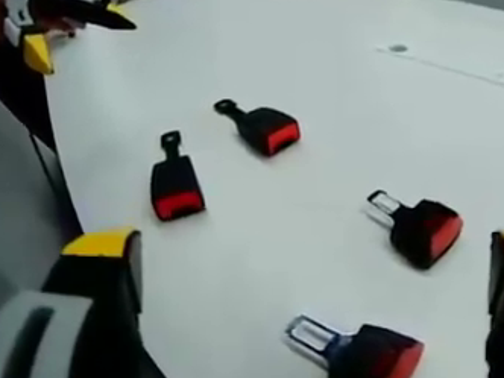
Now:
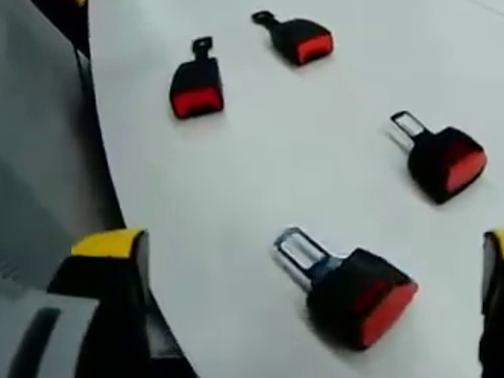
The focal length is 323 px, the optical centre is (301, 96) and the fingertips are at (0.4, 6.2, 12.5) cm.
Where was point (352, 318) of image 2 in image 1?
out of view
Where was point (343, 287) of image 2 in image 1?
[359, 359]
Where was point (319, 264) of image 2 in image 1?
[332, 344]
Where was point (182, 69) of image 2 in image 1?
[157, 170]
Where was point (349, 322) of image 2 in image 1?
out of view
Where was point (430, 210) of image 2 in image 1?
[418, 276]
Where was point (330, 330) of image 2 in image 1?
out of view
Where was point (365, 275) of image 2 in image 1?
[375, 345]
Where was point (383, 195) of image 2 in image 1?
[372, 270]
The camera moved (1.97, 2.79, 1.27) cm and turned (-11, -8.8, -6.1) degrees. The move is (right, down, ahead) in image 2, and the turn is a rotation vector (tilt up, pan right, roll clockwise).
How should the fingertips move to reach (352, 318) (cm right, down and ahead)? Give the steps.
In image 1: out of view, so can't triangulate
Depth by eye ≈ 13.2 cm
Right of the camera ≈ 2.5 cm
Down from the camera ≈ 11.0 cm
From the fingertips = (right, down, depth) - fingertips = (2.5, 11.0, 13.2) - (0.4, 6.2, 12.5) = (2.1, 4.8, 0.7) cm
If I closed now, would that point be between the fingertips? no
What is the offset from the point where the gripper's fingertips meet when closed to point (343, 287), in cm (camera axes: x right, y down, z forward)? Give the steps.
In image 1: (359, 359)
Lens distortion: noticeable, but triangulation still works here
With the camera's turn undone = (359, 359) rotated by (11, 8.8, 6.1) degrees = (378, 281)
Parallax in x = 378 - 343 = 35 px
Pixels from centre = 378 - 301 = 77 px
Depth = (focal length * move right - pixels from centre * move ahead) / parallax = (323 * 1.97 - 77 * 1.27) / 35 = (636.31 - 97.79) / 35 = 538.52 / 35 = 15.4 cm
Right of the camera ≈ 2.3 cm
Down from the camera ≈ 10.5 cm
From the fingertips = (right, down, depth) - fingertips = (2.3, 10.5, 15.4) - (0.4, 6.2, 12.5) = (1.9, 4.3, 2.9) cm
If I closed now, would that point be between the fingertips? no
